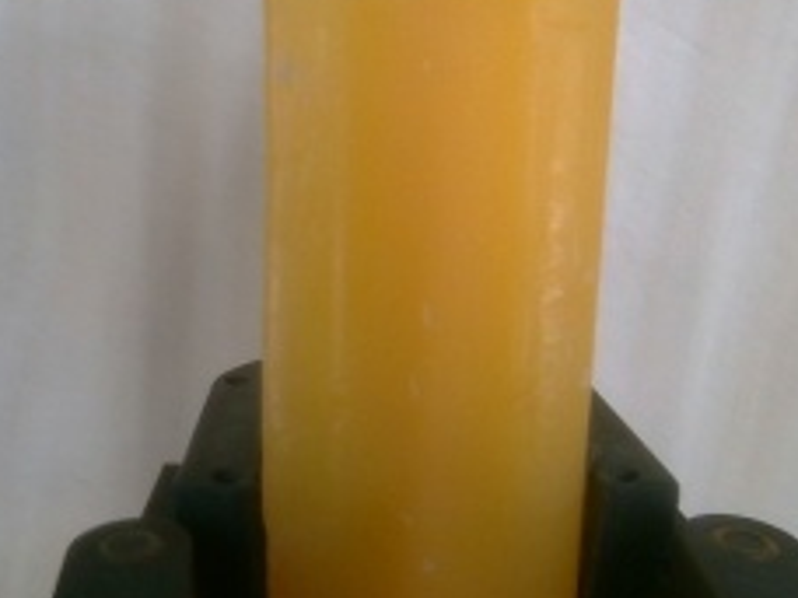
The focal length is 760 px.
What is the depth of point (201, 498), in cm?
7.5
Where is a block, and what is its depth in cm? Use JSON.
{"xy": [435, 299], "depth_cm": 6.8}
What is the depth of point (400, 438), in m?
0.07
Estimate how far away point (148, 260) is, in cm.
17.0
